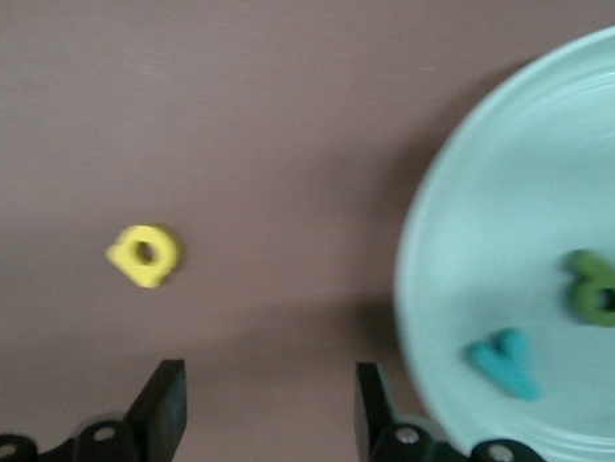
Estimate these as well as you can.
- Tell me how far into the scene the yellow bowl-and-stem letter at [143, 254] sits, measured from the camera. Use cm.
= 23.0
- Is the olive-green letter at [603, 289] more distant from the camera than 10 cm?
= Yes
- Tell me how far into the scene the spot at [154, 400] sits, measured from the camera. Use cm.
= 13.4
- In the actual world, the olive-green letter at [603, 289] is how far from the spot at [191, 399]? Use cm.
= 19.1
- What's the depth of the spot at [598, 166] in this frame? Use cm.
= 20.4
